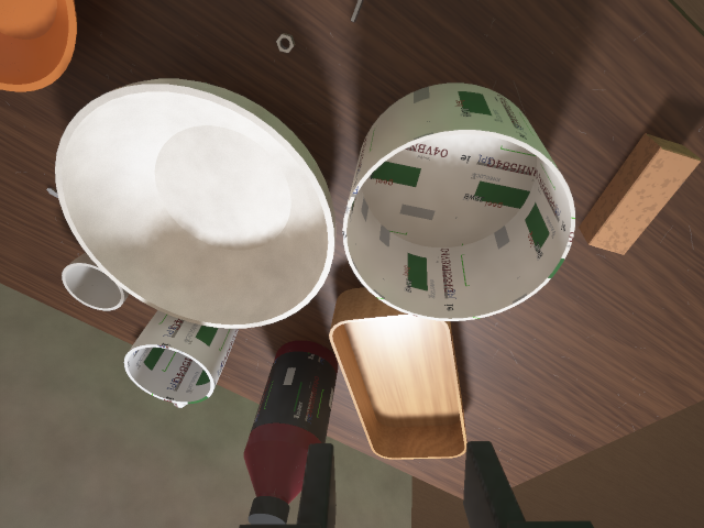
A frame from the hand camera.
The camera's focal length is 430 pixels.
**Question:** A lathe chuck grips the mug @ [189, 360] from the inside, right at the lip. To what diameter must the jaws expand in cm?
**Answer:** ~7.1 cm

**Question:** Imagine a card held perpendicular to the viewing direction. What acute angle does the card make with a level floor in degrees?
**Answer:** ~38°

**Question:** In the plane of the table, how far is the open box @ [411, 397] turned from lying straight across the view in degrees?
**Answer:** ~76°

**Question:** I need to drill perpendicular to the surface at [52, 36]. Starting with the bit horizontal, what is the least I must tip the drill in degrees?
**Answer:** ~49°

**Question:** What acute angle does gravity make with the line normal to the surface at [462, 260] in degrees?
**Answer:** ~90°

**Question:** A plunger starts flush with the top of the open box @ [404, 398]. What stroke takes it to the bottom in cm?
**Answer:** ~3.8 cm

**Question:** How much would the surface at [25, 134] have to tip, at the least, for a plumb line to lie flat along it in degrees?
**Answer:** ~90°

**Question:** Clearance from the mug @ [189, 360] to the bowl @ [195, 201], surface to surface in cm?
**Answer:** ~0.4 cm

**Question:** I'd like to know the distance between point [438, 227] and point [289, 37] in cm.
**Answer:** ~17.0 cm

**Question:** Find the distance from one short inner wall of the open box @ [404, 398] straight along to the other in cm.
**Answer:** ~20.9 cm

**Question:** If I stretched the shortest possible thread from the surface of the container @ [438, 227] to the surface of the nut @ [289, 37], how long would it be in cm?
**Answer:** ~7.0 cm

